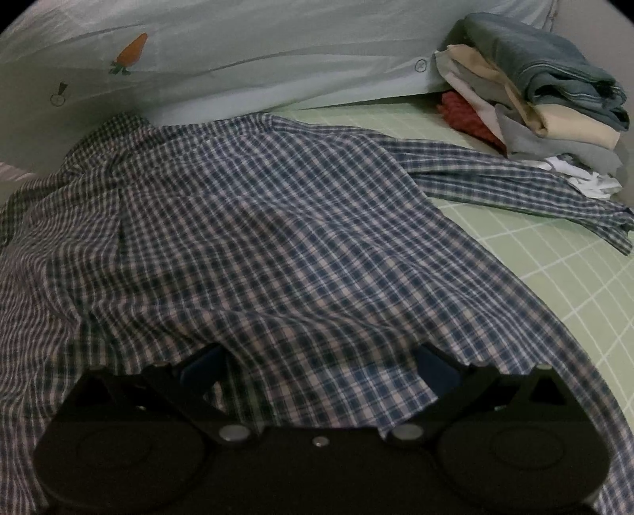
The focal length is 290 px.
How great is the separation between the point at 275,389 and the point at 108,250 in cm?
13.4

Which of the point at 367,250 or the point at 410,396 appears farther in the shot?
the point at 367,250

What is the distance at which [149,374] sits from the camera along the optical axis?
7.5 cm

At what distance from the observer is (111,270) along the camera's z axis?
0.462 feet

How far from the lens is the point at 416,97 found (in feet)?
1.469

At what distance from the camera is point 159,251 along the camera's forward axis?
0.169 m

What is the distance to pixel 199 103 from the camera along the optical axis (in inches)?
14.09

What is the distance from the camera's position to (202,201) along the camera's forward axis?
20.5 centimetres

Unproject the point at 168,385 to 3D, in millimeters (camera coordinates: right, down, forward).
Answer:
(-43, 32, 72)

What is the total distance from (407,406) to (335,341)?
0.141 ft

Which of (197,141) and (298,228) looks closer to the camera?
(298,228)

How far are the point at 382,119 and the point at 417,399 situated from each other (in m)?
0.395

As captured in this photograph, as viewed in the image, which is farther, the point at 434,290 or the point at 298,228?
the point at 298,228

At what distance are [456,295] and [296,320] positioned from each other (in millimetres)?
81

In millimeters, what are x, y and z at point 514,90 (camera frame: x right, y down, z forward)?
(226, -212, 235)

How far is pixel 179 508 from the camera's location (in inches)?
1.25

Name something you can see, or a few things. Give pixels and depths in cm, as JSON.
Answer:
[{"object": "blue-and-white checked shirt", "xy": [277, 221], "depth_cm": 18.5}, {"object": "pale quilt", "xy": [237, 59], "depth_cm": 31.3}, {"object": "pale green bed sheet", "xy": [555, 277], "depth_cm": 18.2}]

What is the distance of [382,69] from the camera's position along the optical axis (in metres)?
0.373
